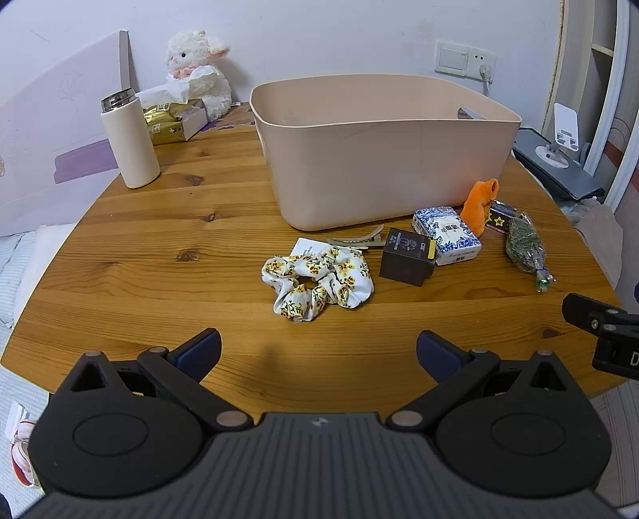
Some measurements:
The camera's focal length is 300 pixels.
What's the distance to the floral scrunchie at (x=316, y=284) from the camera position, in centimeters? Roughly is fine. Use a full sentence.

From where the picture was taken, the floral scrunchie at (x=316, y=284) is about 24 cm away.

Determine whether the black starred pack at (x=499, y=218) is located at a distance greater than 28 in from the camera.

No

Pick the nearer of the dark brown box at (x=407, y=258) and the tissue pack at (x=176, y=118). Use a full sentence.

Between the dark brown box at (x=407, y=258) and the tissue pack at (x=176, y=118), the one that comes first in depth is the dark brown box.

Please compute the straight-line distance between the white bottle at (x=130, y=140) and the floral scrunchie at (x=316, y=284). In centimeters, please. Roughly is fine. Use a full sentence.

The vector from the white bottle at (x=130, y=140) to the floral scrunchie at (x=316, y=284) has a length of 34 cm.

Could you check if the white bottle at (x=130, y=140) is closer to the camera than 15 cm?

No

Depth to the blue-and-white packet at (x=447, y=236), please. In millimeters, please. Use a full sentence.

In this image, the depth of the blue-and-white packet at (x=447, y=236) is roughly 259 mm.

